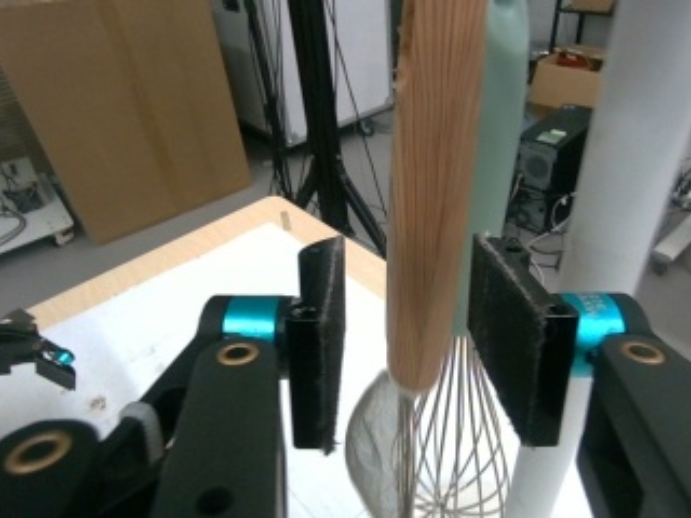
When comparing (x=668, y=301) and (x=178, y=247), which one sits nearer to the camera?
(x=178, y=247)

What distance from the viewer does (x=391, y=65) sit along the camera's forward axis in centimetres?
255.8

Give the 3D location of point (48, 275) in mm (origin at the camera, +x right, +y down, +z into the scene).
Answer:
(-1140, 62, 1833)

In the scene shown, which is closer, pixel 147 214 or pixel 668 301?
pixel 668 301

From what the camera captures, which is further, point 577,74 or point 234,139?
point 577,74

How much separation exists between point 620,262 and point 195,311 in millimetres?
596

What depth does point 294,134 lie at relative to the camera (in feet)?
7.418

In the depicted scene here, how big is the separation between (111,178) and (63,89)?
355 mm

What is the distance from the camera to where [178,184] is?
2.046 metres

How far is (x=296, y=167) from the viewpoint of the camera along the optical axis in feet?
7.564

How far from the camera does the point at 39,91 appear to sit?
5.297ft

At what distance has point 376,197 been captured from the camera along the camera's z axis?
2113 mm

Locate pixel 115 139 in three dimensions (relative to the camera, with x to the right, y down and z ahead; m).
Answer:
(-0.880, -0.460, 1.820)

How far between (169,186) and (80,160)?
1.134ft

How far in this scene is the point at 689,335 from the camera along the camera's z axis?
1.305 meters

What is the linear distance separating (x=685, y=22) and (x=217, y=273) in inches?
26.44

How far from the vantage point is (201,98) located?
1.938m
